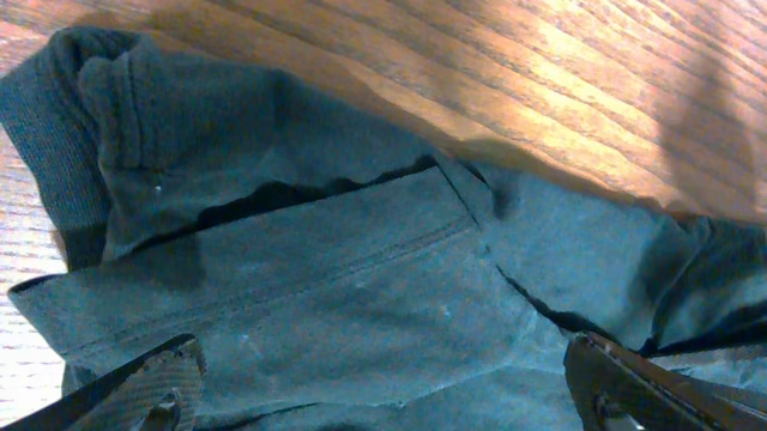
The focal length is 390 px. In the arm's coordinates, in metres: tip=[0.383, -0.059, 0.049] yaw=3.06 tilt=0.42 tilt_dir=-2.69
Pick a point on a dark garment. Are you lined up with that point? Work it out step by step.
Dark garment: pixel (376, 271)
Going straight down, the gripper lands at: (341, 287)
Gap right in the picture ≈ 0.013 m
Gap up in the picture ≈ 0.005 m
Picture right, in the arm's axes = (cos(yaw), sin(yaw)) = (cos(3.06), sin(3.06)) = (-0.997, 0.082)
Picture up, in the arm's axes = (-sin(yaw), cos(yaw)) = (-0.082, -0.997)
Move = gap right · picture right + gap up · picture up = 0.013 · (-0.997, 0.082) + 0.005 · (-0.082, -0.997) = (-0.013, -0.004) m
New position = tip + move = (0.383, -0.059) + (-0.013, -0.004) = (0.370, -0.063) m
Distance to move = √((-0.013)² + (-0.004)²) = 0.014 m
Lined up (within 0.02 m)? 0.014 < 0.02, so yes
